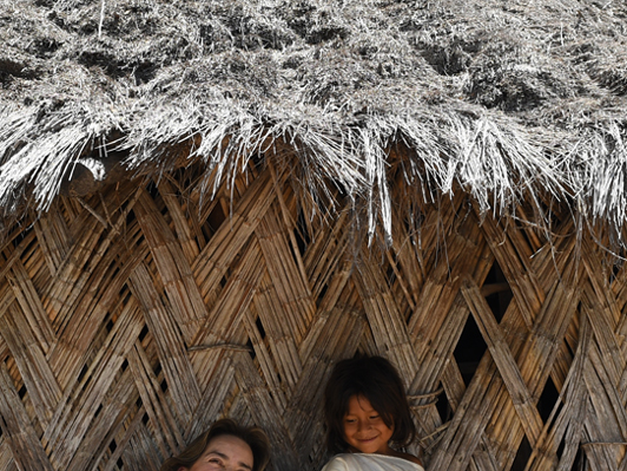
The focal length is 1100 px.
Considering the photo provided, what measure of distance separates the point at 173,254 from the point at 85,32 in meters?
1.22

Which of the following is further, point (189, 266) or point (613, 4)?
point (613, 4)

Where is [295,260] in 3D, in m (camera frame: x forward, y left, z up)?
(3.45, 0.06, -0.08)

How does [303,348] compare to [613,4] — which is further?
[613,4]

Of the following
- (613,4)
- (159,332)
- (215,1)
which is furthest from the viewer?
(613,4)

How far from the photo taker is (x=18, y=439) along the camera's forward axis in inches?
126

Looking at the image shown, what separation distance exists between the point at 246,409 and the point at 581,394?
1.07 m

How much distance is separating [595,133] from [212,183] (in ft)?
3.88

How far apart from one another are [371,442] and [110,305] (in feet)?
2.92

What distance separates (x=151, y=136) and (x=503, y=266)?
124 cm

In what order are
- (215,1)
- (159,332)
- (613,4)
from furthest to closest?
(613,4) > (215,1) > (159,332)

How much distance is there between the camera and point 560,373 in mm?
3618

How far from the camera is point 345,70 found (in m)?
3.85

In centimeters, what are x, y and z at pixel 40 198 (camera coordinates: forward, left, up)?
(296, 75, 10)

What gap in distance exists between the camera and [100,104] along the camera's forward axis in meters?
3.43

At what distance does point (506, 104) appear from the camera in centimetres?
384

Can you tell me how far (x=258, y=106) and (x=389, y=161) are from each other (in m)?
0.42

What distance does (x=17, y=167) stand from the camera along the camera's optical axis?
3.00 metres

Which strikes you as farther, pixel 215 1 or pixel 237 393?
pixel 215 1

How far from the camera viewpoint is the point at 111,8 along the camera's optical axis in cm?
423

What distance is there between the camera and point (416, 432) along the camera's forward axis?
339 cm

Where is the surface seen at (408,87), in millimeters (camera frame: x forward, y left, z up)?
(3761, -305, 483)

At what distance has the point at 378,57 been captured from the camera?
13.1 feet
